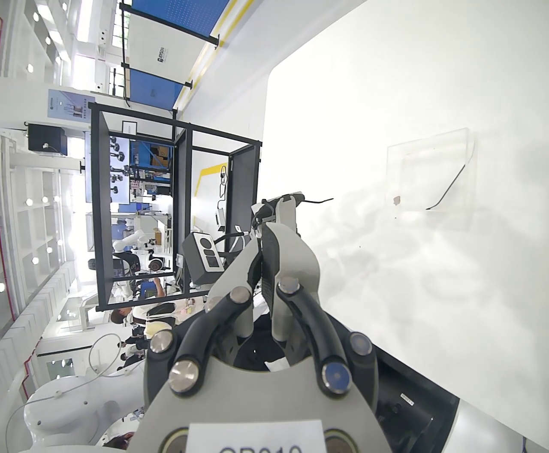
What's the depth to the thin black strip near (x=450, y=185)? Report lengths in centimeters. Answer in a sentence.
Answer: The thin black strip near (x=450, y=185) has a depth from the camera of 25.4 cm.
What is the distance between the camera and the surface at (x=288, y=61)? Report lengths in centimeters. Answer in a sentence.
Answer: The picture puts the surface at (x=288, y=61) at a depth of 56.4 cm.
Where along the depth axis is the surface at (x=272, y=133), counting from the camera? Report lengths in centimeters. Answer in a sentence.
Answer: The surface at (x=272, y=133) sits 60.7 cm from the camera.
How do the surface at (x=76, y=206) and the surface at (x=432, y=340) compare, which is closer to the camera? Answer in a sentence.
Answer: In the depth comparison of the surface at (x=76, y=206) and the surface at (x=432, y=340), the closer one is the surface at (x=432, y=340).
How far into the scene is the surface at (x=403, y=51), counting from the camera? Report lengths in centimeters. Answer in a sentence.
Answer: The camera is separated from the surface at (x=403, y=51) by 29.8 cm.
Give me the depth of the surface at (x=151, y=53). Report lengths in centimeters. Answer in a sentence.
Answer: The surface at (x=151, y=53) lies at roughly 358.1 cm from the camera.
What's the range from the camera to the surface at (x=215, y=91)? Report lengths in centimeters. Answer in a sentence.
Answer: Seen from the camera, the surface at (x=215, y=91) lies at a depth of 332.8 cm.
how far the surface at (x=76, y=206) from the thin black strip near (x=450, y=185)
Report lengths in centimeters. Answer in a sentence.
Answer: The straight-line distance between the surface at (x=76, y=206) and the thin black strip near (x=450, y=185) is 609.8 cm.
